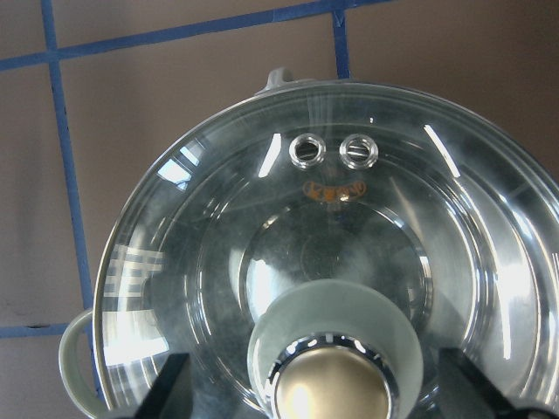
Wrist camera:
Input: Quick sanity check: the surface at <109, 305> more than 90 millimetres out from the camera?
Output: Yes.
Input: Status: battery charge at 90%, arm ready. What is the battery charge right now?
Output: The battery charge is 90%.
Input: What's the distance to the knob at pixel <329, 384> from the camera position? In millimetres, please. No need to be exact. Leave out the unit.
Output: 132
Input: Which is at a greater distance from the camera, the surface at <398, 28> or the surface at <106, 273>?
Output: surface at <398, 28>
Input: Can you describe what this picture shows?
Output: A clear glass lid with a round knob is seen from above over a brown surface marked with blue lines, with dark gripper fingers at the bottom edge.
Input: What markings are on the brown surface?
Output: Blue crossing lines
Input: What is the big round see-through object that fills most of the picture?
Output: A glass lid
